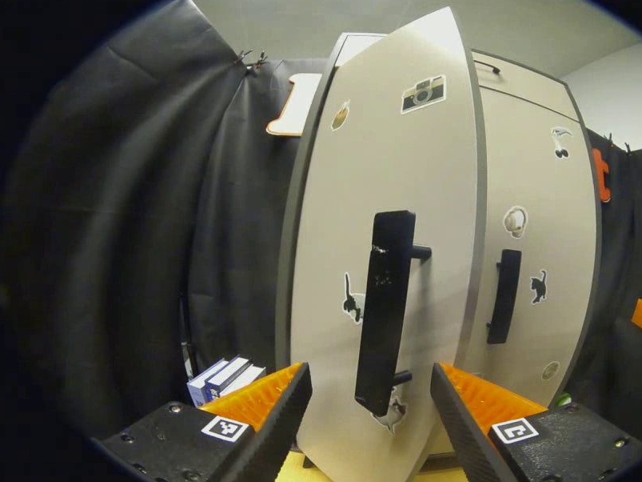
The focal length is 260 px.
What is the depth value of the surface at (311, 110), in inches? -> About 13.6 in from the camera.
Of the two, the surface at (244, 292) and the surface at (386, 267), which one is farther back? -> That's the surface at (244, 292).
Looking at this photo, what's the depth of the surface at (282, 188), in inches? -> Approximately 27.8 in.
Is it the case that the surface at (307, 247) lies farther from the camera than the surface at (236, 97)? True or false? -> false
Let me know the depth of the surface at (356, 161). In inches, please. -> Its depth is about 9.4 in.
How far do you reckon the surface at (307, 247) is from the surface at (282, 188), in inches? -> Looks like 17.9 in.
